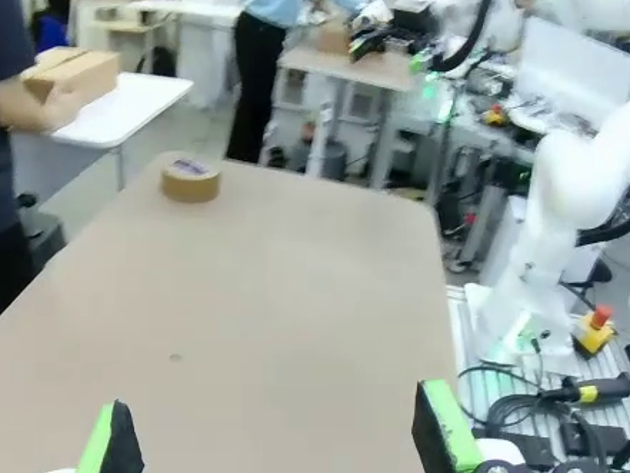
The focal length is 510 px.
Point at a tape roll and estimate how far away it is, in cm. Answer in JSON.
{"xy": [190, 180], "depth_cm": 88.9}
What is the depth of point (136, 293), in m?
0.697
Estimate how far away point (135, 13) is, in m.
3.646
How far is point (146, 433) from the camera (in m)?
0.518
